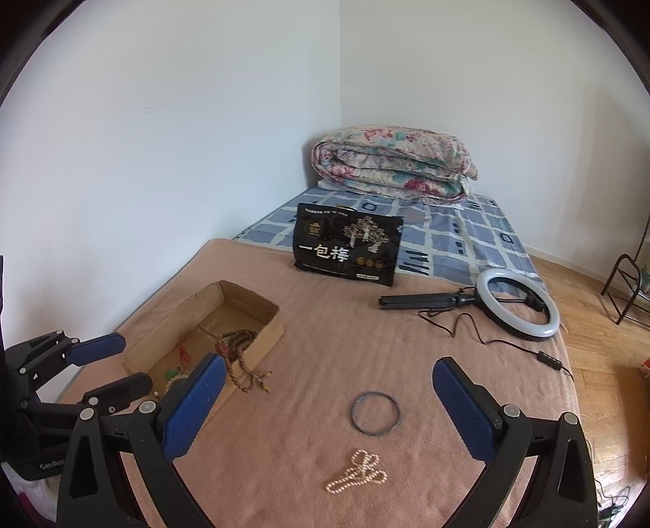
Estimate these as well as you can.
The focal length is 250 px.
the surface at (x=518, y=345) range from camera (centimetres) = 38.5
the surface at (x=518, y=345) to the surface at (x=124, y=261) straight line (centimetres) = 87.1
the surface at (x=507, y=293) depth from viewpoint (centimetres) = 52.3
distance the surface at (x=507, y=293) to the surface at (x=160, y=100) (centimetres) = 98.8
true distance the surface at (x=384, y=464) to the surface at (x=284, y=318) (centimetres) = 31.3
the surface at (x=341, y=119) depth estimate (centimetres) = 132.5
